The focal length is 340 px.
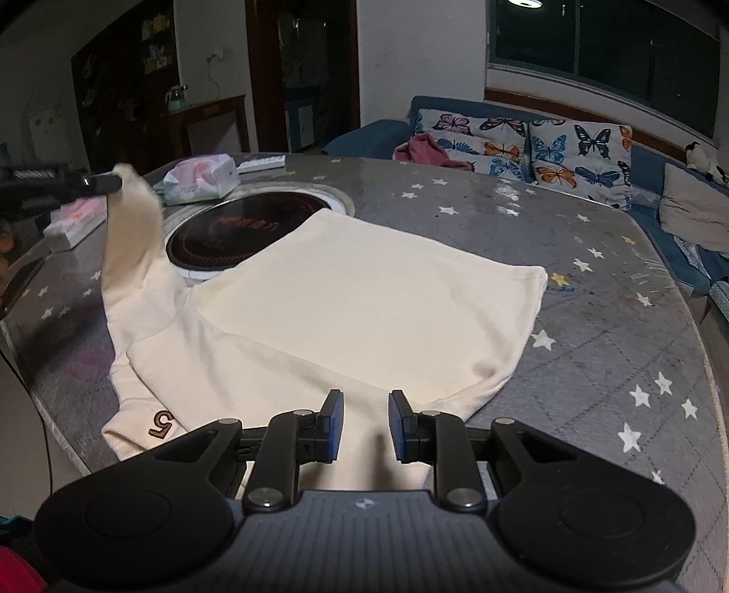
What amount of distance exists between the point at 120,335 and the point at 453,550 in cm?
31.2

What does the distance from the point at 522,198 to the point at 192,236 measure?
1.658 ft

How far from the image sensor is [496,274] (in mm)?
302

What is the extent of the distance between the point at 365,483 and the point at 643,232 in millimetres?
586

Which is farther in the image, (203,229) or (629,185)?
(629,185)

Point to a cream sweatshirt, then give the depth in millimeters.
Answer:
(365, 292), 292 millimeters

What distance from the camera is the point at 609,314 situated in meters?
0.269

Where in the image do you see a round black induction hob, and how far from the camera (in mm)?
(242, 228), 423 mm

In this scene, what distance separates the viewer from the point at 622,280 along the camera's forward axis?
31.4 cm

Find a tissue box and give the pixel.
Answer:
(75,219)

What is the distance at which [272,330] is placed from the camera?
25.9 cm

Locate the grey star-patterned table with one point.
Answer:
(615, 329)

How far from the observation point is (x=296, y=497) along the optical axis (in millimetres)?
57

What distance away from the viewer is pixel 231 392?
0.205 metres

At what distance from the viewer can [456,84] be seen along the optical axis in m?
1.569

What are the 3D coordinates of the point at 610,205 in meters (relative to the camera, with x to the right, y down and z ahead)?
(1.274, -0.578, 1.339)

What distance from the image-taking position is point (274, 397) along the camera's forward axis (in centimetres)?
20.3

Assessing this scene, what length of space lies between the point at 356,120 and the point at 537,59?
1466 mm

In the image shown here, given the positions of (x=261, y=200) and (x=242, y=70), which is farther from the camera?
(x=242, y=70)

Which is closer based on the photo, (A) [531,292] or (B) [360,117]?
(A) [531,292]

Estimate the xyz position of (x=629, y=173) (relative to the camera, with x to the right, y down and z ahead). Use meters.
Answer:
(1.397, -0.755, 1.253)
